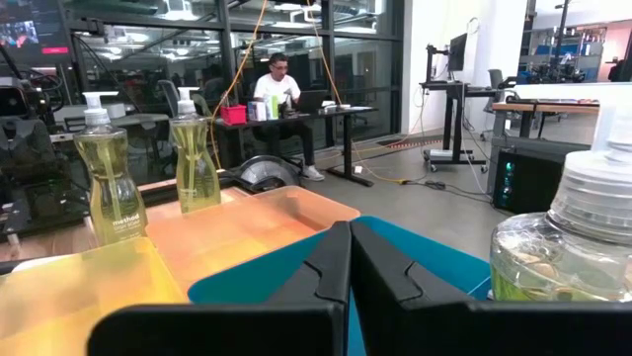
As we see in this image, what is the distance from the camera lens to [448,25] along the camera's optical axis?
4.953 m

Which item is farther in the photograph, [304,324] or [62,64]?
[62,64]

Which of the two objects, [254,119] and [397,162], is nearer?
[254,119]

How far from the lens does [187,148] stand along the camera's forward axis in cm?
56.3

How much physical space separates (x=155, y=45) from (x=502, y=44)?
13.876ft

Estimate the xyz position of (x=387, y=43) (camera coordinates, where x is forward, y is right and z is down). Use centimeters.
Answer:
(530.2, 113.4, -226.0)

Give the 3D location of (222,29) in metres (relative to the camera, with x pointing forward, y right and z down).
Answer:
(3.730, -1.137, -1.756)

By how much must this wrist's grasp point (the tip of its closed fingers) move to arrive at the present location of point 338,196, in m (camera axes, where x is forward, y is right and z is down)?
(3.254, 0.186, 0.164)

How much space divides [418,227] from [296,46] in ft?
9.918

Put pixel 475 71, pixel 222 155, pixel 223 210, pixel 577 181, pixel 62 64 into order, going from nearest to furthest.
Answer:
pixel 577 181, pixel 223 210, pixel 62 64, pixel 222 155, pixel 475 71

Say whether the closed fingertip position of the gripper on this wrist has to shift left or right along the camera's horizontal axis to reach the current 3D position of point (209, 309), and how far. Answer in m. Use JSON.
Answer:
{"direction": "left", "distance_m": 0.022}

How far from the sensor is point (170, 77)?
3.546m

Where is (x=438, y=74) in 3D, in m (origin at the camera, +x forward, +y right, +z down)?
(4.028, 1.512, -1.318)

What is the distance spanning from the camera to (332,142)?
5.223 meters

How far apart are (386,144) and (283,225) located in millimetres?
5004

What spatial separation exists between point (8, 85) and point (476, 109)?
477.8 centimetres

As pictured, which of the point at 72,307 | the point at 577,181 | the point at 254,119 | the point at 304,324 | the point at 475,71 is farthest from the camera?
the point at 475,71

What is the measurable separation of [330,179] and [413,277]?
3.853 m

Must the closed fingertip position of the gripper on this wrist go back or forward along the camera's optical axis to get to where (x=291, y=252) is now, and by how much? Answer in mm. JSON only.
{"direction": "forward", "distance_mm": 245}

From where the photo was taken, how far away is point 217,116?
292.3 cm

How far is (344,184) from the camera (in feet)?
12.278

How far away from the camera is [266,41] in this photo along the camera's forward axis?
4103 mm

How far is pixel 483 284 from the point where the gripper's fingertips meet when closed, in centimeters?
27.0

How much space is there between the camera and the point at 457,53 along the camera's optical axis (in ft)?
12.118

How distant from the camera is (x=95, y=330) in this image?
3.5 centimetres

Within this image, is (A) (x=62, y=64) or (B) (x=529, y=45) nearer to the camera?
(A) (x=62, y=64)

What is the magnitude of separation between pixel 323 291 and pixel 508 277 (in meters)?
0.158
